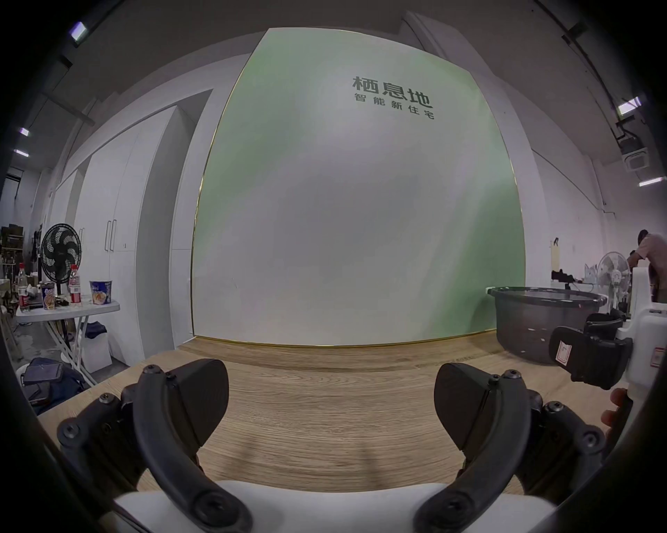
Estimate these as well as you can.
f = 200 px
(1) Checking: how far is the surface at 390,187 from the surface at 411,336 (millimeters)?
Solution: Straight line: 408 mm.
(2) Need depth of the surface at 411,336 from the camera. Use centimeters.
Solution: 49.0 cm or so.
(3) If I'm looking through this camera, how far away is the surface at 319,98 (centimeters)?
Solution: Roughly 47.5 cm.
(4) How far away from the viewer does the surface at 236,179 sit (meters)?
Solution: 0.446 m or so.
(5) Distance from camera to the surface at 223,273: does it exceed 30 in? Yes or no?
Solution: no
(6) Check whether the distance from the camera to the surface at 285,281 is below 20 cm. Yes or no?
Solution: no
